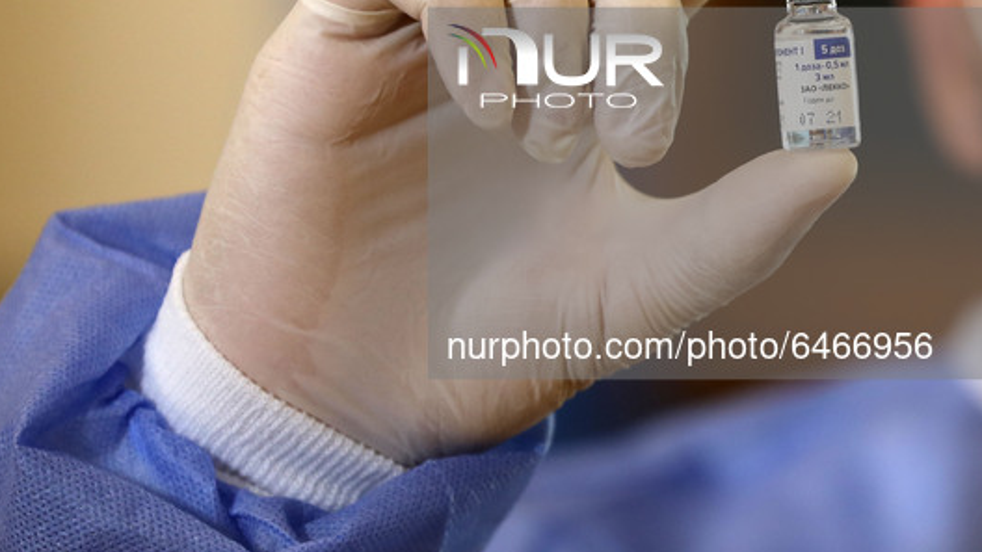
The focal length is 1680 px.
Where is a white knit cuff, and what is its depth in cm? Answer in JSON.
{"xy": [248, 419], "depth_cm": 36.0}
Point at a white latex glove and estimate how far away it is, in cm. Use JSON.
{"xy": [369, 192], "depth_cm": 36.4}
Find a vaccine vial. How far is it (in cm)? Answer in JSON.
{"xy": [815, 56], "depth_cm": 31.4}
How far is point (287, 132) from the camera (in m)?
0.356
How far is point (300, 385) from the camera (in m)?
0.367
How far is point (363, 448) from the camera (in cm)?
36.9
